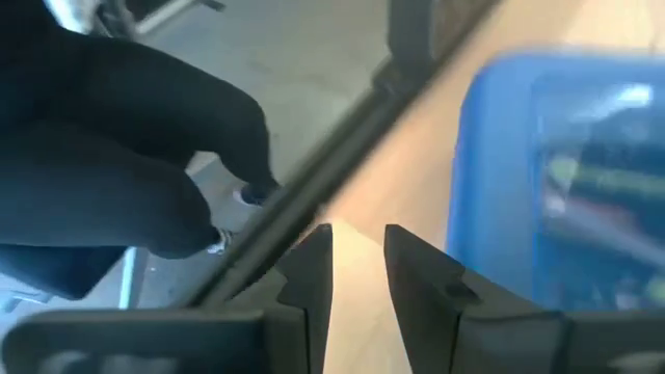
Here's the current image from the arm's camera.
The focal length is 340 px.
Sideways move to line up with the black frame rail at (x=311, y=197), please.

20 mm to the left to line up with the black frame rail at (x=311, y=197).

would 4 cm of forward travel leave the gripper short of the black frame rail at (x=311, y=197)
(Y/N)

Y

